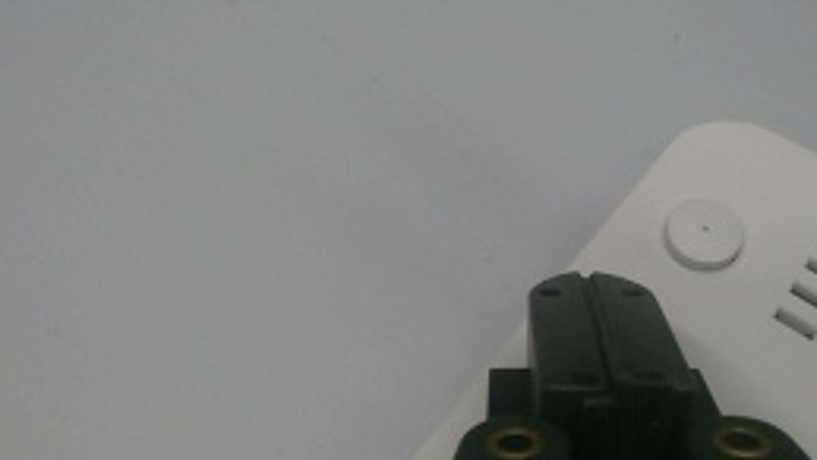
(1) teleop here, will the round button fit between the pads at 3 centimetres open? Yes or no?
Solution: Yes
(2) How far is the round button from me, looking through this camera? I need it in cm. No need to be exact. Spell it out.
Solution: Thirteen centimetres
